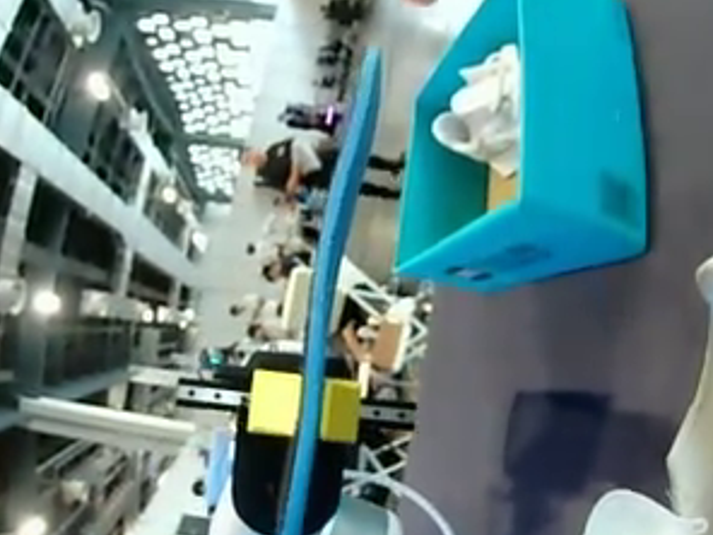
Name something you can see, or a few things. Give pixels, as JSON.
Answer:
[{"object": "insole", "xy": [326, 316]}]

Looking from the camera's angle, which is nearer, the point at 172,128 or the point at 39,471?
the point at 39,471

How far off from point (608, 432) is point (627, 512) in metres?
0.236

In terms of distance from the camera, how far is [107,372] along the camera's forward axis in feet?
23.337

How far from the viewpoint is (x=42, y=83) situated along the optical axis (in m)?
5.307

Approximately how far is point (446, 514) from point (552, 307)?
1.190 ft

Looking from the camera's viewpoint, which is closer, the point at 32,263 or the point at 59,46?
the point at 59,46

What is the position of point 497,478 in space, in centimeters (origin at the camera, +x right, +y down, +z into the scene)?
(18.2, 25.7, 58.1)

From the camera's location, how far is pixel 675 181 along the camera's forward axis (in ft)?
1.256

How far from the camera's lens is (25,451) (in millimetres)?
5709

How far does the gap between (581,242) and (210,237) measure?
7.600 meters

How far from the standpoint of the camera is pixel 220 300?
7.337 metres

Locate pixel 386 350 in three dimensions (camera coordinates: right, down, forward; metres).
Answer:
(0.142, 0.386, 2.351)

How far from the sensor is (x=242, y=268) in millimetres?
7434

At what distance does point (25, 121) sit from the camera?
483.0cm

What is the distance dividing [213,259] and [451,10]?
5.006 metres

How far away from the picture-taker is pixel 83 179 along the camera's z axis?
6340mm

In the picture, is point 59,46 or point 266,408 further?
point 59,46
